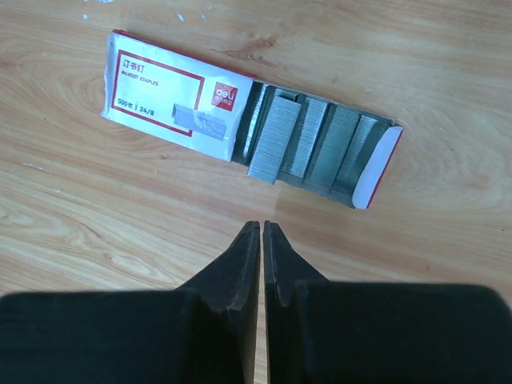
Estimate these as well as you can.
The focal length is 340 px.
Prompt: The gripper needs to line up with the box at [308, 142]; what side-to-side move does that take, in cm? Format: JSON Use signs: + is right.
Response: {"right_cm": 2.6}

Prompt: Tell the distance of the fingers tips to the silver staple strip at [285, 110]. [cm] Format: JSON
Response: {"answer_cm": 5.4}

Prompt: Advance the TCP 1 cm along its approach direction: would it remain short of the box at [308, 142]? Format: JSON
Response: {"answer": true}

